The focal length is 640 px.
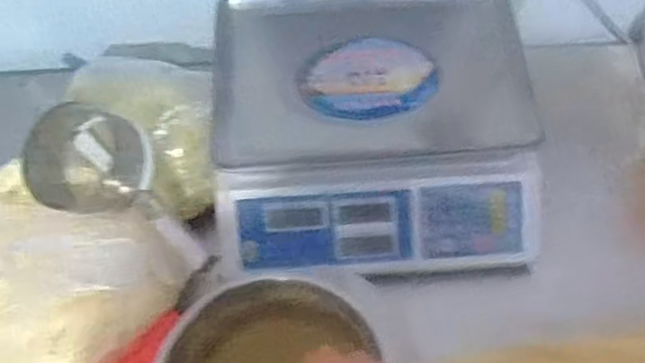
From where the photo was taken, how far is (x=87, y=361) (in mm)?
587

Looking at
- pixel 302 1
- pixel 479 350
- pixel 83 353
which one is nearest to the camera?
pixel 83 353

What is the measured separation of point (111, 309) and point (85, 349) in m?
0.04

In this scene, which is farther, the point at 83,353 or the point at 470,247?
the point at 470,247

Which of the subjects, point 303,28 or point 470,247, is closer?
point 470,247

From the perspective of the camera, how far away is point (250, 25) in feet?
2.52

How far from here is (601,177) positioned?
2.385 ft

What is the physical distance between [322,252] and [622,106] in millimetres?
419

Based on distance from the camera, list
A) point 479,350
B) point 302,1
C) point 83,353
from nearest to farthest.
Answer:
point 83,353 → point 479,350 → point 302,1

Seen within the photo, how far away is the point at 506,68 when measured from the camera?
0.73m

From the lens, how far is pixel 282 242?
0.66 m

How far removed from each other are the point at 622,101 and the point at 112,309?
62.3 centimetres

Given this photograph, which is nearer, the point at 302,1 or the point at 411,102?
the point at 411,102

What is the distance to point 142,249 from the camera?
623 mm

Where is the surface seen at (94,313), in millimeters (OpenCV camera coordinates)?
(-206, 121, 601)

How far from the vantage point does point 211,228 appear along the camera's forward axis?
2.124 feet

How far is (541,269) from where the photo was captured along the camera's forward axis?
670mm

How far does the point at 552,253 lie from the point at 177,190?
0.40 metres

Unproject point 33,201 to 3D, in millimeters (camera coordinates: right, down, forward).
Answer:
(-266, 18, 614)

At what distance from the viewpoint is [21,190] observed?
61.9 centimetres

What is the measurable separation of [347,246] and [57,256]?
273 millimetres

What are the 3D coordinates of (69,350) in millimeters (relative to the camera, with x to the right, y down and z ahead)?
(-223, 151, 588)

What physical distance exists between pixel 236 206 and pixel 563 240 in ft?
1.16
